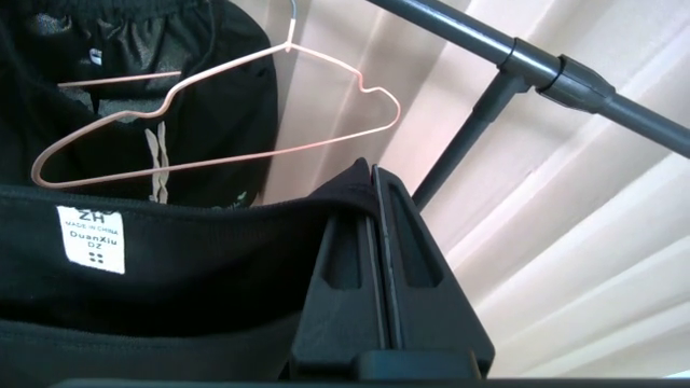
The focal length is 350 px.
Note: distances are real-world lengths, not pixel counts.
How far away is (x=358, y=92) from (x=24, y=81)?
0.43 metres

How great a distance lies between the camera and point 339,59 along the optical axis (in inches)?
22.18

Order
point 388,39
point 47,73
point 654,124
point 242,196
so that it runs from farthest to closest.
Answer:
point 242,196
point 388,39
point 47,73
point 654,124

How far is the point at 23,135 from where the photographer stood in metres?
0.35

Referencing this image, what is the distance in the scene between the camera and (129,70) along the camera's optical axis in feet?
1.35

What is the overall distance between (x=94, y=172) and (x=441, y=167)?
1.379 ft

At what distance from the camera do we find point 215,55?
42.9 centimetres

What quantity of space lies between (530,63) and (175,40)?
0.39 metres

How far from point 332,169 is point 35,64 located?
1.576 ft

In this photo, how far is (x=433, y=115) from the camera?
0.56 meters

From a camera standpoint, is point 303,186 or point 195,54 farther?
point 303,186

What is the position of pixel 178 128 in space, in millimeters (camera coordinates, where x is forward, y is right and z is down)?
(458, -219, -90)

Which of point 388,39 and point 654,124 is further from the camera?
point 388,39

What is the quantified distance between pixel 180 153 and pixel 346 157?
1.031 ft

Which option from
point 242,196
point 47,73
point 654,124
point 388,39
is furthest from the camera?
point 242,196

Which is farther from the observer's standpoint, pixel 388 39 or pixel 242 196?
pixel 242 196

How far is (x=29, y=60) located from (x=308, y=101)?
1.303 feet

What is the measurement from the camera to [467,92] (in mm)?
518

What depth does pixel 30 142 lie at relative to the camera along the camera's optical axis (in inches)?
14.28

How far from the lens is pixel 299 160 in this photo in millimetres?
748

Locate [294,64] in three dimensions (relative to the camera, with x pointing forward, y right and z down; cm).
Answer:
(59.8, -8.4, -23.0)

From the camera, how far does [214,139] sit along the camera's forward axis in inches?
20.05

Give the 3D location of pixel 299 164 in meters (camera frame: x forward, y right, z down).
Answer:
(0.757, -0.097, -0.071)
